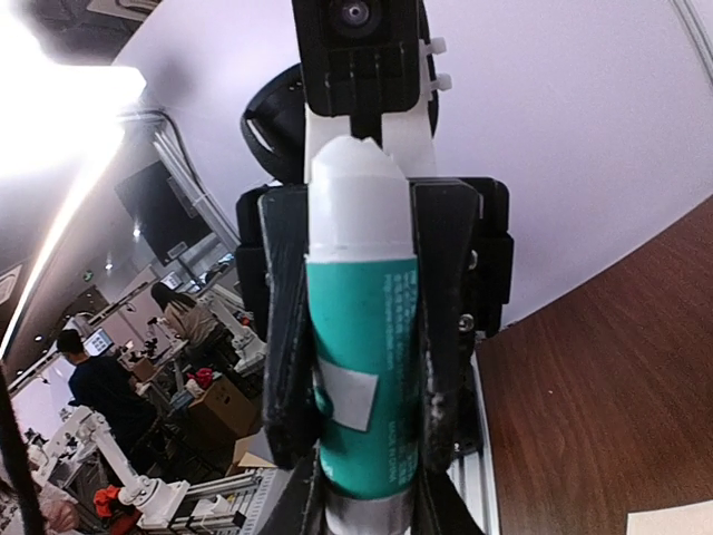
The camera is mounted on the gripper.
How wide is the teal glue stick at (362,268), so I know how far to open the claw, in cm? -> 1.9
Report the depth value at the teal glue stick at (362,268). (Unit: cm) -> 6.6
